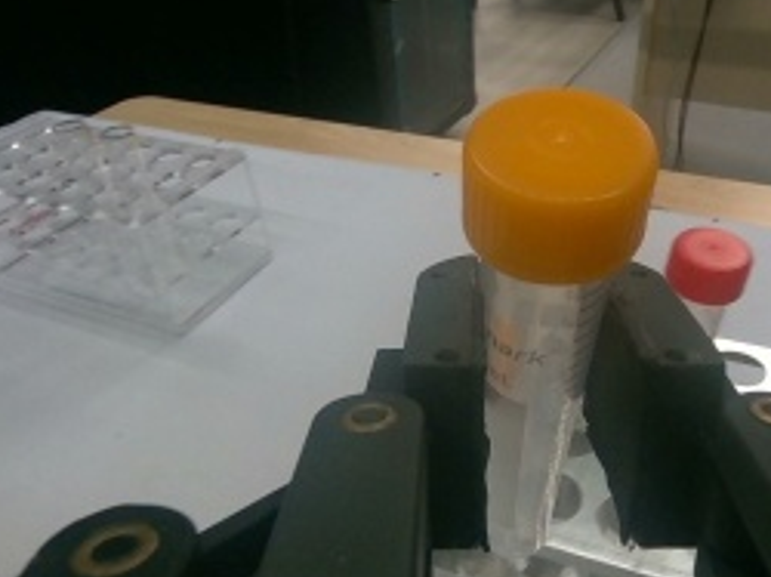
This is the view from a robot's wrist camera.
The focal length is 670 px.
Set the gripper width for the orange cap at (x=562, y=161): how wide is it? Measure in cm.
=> 1.8
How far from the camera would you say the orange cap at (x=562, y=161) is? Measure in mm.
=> 62
